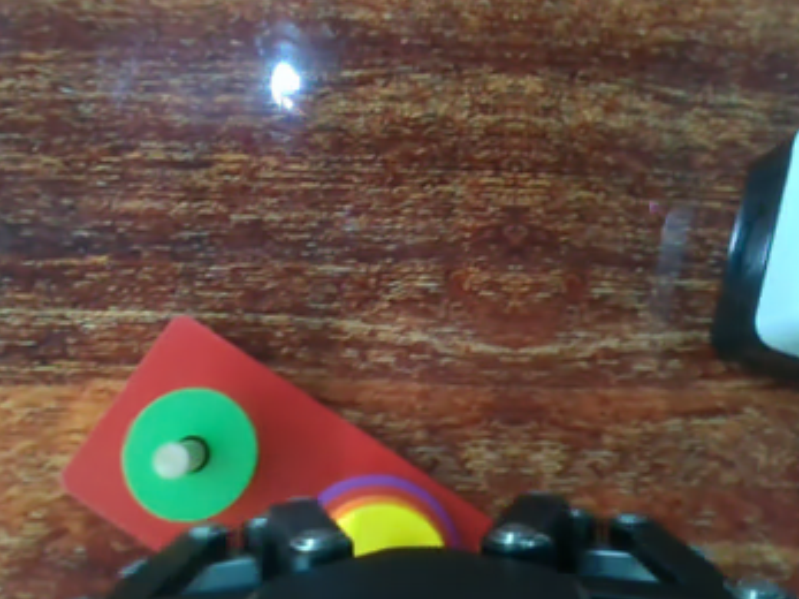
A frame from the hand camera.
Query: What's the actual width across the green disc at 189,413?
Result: 1.3 inches
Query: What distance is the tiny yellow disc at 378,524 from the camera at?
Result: 10.6 inches
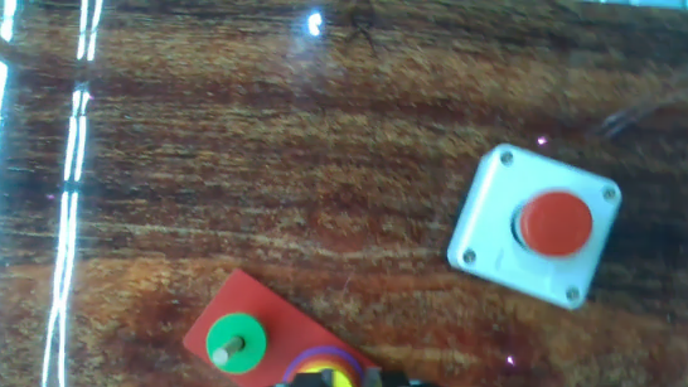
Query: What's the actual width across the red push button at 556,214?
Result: 1.3 inches
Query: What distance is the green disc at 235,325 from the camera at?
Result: 12.7 inches
